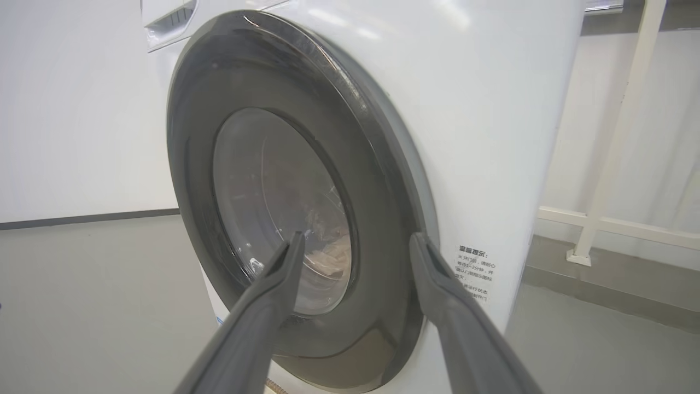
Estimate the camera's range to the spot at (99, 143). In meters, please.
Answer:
It's 1.359 m away.
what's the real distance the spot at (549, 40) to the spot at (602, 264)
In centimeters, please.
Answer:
Just about 112.2 cm.
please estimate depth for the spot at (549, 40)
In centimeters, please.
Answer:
Close to 14.1 cm.
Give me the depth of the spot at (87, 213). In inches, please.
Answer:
The spot at (87, 213) sits about 57.3 in away.
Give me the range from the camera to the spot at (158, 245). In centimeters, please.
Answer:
Approximately 133.8 cm.
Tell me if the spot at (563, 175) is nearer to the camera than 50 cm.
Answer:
No
